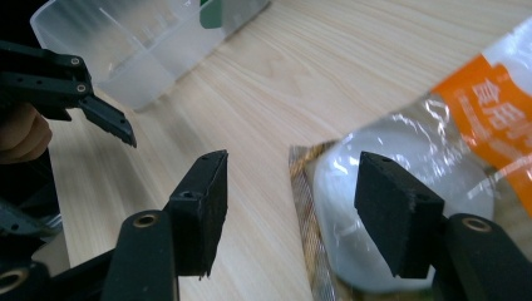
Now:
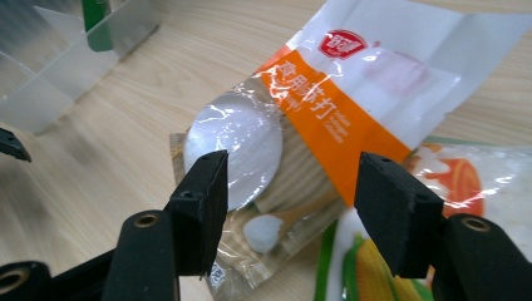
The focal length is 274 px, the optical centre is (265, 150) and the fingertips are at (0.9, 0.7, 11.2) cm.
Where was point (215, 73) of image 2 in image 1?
[343, 71]
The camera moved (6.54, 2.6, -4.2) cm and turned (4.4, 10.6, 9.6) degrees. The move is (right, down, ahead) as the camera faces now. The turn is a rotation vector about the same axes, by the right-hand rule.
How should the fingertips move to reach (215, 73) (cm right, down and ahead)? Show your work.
Same point in image 1: (343, 71)
Lens distortion: small
Corrected for the turn = (343, 71) rotated by (-4.4, -10.6, -9.6) degrees = (278, 88)
Disparity in x = 278 - 215 = 63 px
Pixels from centre = 278 - 265 = 13 px
Depth = (focal length * move right - pixels from centre * move ahead) / disparity = (274 * 6.54 - 13 * (-4.2)) / 63 = (1791.96 - (-54.6)) / 63 = 1846.56 / 63 = 29.3 cm
Right of the camera = (x - centre x) * depth / focal length = (215 - 265) * 29.3 / 274 = -5.3 cm
Down from the camera = (y - centre y) * depth / focal length = (73 - 150) * 29.3 / 274 = -8.2 cm
Offset = (right, down, depth) - fingertips = (-5.3, -8.2, 29.3) - (0.9, 0.7, 11.2) = (-6.2, -8.9, 18.1) cm
Would closing now pinch that exact spot? no
